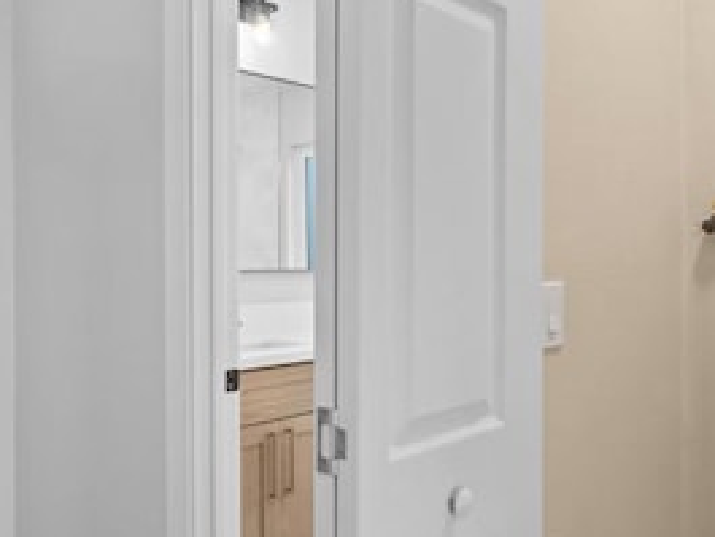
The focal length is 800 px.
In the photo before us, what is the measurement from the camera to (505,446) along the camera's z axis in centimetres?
122

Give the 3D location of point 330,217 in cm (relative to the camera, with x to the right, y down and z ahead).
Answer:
(-2, -6, 102)

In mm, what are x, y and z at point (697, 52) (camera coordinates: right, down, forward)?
(837, -539, 1843)

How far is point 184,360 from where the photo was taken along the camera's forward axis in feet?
6.98

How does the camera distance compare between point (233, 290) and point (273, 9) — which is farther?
point (273, 9)

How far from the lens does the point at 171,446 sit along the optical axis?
7.12 ft

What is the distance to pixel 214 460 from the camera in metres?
2.14

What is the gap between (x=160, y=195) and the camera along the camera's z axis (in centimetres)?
220

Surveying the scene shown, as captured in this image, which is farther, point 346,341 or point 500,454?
point 500,454

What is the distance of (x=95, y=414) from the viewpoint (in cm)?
248

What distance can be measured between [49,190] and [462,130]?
183cm

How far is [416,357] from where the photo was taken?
1.06 metres

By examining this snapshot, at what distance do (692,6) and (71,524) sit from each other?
2260mm

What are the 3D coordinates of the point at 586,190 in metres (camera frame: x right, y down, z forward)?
(0.46, -0.16, 1.56)

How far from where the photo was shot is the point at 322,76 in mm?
1036

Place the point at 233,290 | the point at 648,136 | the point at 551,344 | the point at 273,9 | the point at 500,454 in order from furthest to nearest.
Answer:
the point at 273,9 → the point at 233,290 → the point at 648,136 → the point at 551,344 → the point at 500,454

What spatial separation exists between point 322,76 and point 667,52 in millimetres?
1131

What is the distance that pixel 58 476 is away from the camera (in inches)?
104

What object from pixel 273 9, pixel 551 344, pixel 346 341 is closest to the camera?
pixel 346 341

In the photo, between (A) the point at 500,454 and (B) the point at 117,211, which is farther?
(B) the point at 117,211

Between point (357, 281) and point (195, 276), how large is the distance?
3.92 ft

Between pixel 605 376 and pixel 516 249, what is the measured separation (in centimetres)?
54

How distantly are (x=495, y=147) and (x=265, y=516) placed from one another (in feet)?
6.52
